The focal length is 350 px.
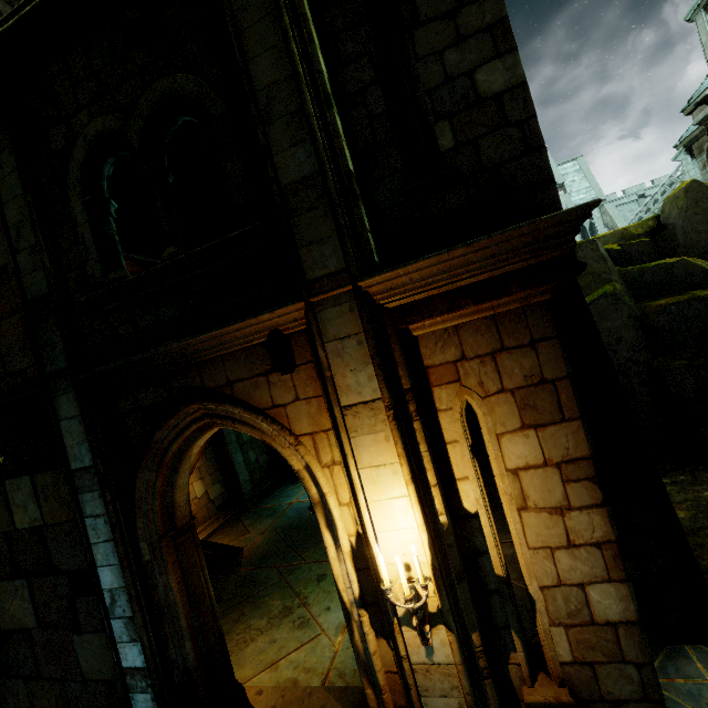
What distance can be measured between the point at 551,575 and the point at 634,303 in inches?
341

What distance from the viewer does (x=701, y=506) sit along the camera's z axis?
6.33 m

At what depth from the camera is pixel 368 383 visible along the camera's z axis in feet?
11.2

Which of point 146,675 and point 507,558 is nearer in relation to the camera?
point 146,675

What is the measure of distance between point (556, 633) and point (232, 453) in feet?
43.0

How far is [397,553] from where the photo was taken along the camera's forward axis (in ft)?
11.3

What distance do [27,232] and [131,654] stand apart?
217 inches

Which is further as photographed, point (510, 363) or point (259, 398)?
point (259, 398)

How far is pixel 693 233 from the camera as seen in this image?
10742mm

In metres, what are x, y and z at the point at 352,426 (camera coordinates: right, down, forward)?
(-0.02, 0.71, 3.48)

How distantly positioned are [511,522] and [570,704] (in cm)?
174

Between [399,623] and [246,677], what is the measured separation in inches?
172

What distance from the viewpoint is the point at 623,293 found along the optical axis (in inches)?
359

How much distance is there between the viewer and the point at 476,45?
130 inches

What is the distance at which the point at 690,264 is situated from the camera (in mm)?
9422

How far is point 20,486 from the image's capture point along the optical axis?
5.20 m

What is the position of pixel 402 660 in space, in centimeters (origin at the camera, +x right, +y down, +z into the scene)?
(47, 300, 346)

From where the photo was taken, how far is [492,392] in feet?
11.5

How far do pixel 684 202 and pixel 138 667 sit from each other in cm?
1681

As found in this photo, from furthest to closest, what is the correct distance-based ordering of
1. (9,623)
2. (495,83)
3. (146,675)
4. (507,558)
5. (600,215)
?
(600,215)
(507,558)
(9,623)
(146,675)
(495,83)

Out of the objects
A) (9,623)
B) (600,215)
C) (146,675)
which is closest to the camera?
(146,675)

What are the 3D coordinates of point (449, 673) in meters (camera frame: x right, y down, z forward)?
(0.91, 3.03, 3.36)

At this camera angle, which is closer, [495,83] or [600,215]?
[495,83]
